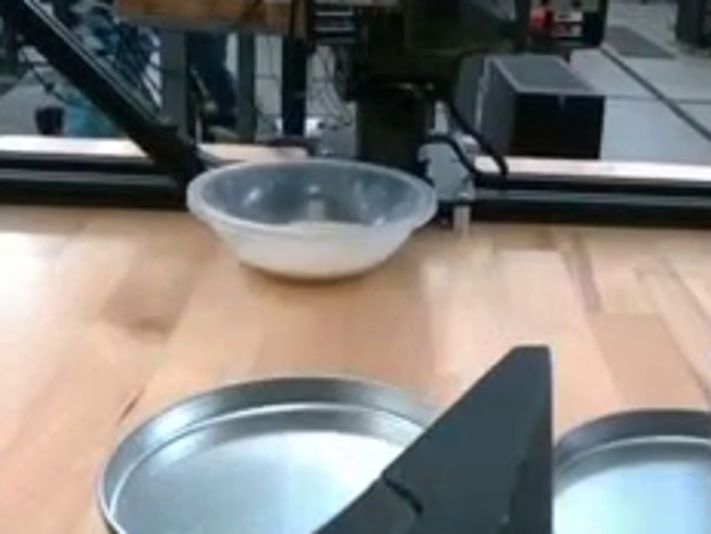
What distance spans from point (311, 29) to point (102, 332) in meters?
0.200

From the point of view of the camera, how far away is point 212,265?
2.177 feet

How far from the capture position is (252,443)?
20.1 cm

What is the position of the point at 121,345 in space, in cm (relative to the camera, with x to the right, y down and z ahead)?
(-12.0, 4.1, 56.2)

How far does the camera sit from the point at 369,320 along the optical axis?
59.0 cm

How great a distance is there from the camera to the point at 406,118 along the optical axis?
73.9 centimetres

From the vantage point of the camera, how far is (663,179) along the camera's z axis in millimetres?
818

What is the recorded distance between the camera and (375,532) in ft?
0.220

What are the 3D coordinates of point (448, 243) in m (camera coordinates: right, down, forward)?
(0.068, -0.017, 0.705)

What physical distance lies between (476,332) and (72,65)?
35.9 centimetres

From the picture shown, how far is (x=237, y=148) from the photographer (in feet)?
2.986

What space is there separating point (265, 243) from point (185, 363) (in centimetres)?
10.7

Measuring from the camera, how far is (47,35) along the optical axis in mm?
732

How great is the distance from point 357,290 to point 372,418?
42.1 centimetres

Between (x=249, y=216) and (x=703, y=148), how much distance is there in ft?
10.960

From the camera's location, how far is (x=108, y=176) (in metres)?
0.782

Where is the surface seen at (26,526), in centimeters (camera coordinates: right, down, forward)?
(-12.2, 9.9, 41.5)
